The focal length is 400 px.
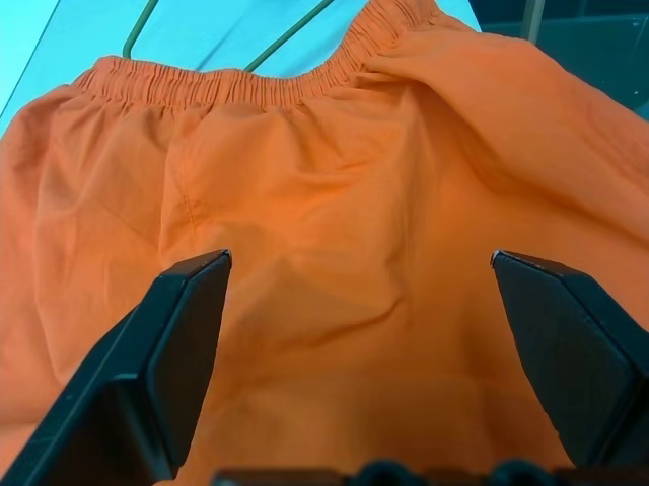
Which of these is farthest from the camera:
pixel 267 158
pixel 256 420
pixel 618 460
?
pixel 267 158

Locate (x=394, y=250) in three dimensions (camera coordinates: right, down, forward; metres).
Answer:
(0.024, 0.002, 0.135)

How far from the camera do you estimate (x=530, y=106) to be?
0.135m

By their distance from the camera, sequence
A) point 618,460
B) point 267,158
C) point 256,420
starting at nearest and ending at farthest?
point 618,460, point 256,420, point 267,158

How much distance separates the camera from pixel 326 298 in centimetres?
12.9

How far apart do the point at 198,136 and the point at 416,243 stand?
0.097 metres

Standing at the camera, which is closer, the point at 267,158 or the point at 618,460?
the point at 618,460

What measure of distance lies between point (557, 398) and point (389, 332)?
5.4cm

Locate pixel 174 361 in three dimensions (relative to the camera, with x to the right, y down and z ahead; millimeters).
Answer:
(-25, 20, 68)

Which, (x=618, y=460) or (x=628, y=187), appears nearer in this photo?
(x=618, y=460)

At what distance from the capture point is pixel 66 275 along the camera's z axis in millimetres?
147

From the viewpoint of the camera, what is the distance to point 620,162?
134mm

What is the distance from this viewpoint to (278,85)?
0.599ft

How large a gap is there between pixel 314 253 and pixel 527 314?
0.069 m

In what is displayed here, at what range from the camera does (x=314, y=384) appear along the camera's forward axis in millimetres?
121

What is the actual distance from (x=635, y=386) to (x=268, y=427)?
0.089 m

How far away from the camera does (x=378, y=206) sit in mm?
138

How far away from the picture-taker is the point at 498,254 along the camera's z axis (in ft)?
0.343

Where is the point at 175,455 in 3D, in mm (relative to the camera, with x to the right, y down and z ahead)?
(-26, 37, 70)

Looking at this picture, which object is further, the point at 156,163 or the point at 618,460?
the point at 156,163

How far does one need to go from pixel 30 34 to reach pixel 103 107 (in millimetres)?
294

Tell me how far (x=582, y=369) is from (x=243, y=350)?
88 millimetres

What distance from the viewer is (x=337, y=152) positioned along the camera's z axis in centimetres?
15.7
